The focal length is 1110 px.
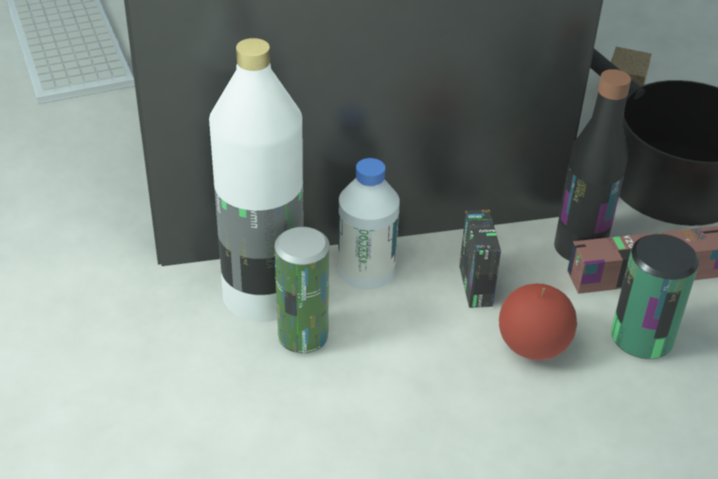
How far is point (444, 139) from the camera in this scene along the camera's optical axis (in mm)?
1204

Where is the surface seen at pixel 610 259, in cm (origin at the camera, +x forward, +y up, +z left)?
(119.8, -2.1, -27.2)

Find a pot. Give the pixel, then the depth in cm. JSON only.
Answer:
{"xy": [673, 132], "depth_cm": 142.2}

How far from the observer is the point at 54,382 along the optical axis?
1.107 metres

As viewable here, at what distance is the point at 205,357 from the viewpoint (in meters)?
1.138

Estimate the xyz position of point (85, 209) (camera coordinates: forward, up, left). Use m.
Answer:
(1.308, 0.036, 0.323)

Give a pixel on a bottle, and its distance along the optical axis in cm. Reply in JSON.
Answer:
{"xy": [368, 228], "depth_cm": 116.0}

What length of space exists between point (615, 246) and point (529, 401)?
8.62 inches

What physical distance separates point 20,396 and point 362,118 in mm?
444

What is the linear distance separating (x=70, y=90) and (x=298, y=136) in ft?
1.764

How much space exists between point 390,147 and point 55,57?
22.62 inches

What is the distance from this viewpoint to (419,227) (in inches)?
50.48

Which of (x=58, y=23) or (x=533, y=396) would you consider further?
(x=58, y=23)

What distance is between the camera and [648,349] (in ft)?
3.731

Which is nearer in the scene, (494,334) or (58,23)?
(494,334)

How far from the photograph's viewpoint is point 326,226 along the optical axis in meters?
1.251

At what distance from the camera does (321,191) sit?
1.216m

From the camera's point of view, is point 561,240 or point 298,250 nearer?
point 298,250

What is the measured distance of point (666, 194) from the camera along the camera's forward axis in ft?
4.242
